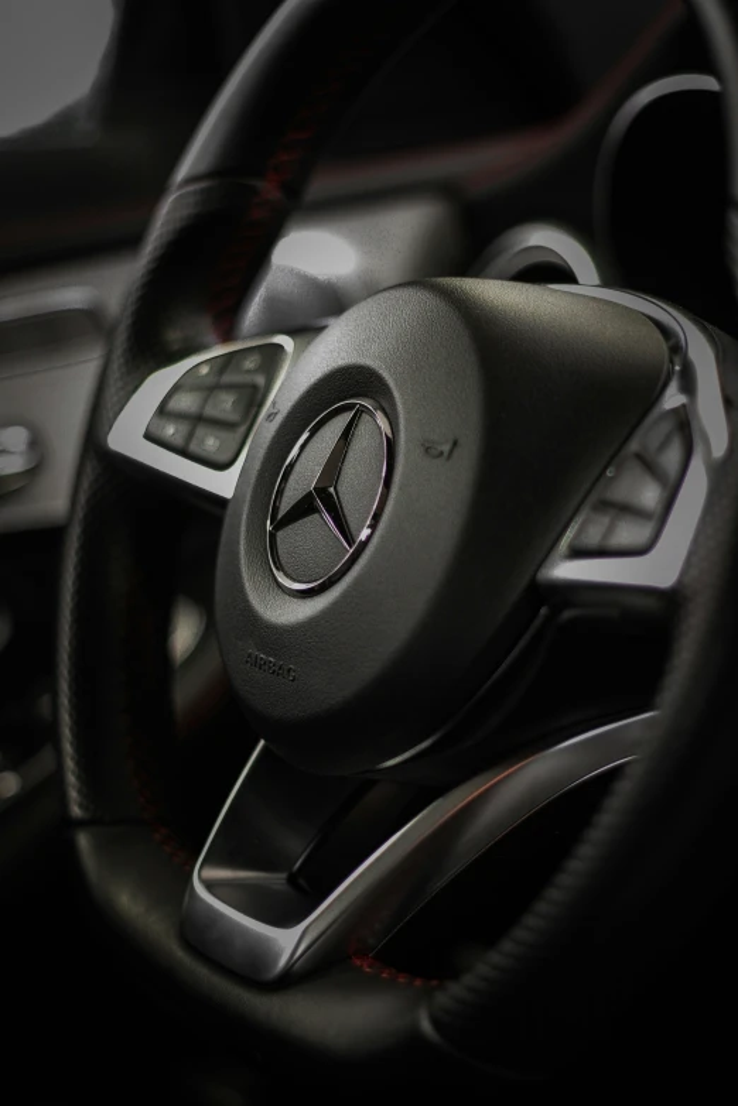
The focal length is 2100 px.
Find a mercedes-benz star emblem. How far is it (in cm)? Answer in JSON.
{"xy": [332, 493], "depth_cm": 61.6}
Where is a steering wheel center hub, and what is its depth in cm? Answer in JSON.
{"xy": [417, 506], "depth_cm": 58.1}
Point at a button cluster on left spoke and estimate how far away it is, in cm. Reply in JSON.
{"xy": [215, 406], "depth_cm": 69.5}
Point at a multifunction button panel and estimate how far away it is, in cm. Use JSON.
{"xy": [636, 492], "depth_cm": 55.2}
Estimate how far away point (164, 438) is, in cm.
69.8
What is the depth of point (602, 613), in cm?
55.3
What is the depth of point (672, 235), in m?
0.837
